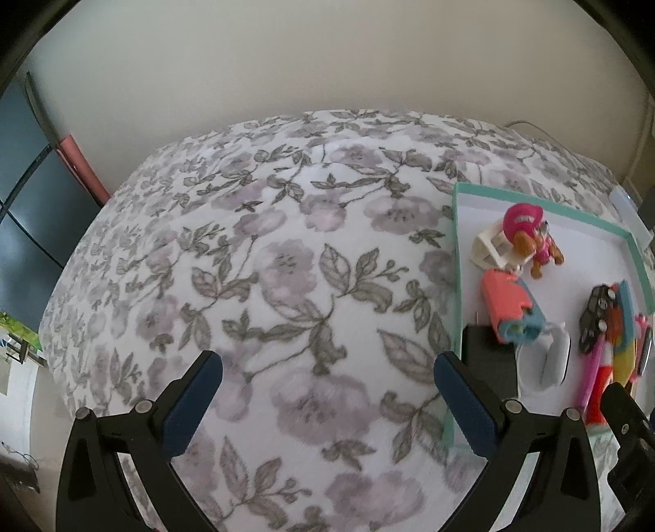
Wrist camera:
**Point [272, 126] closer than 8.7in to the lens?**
no

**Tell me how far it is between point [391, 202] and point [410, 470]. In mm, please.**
about 249mm

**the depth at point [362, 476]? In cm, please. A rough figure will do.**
about 13cm

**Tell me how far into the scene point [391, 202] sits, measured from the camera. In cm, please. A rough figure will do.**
about 26cm

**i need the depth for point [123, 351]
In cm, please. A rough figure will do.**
about 23cm

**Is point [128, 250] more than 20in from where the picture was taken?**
no

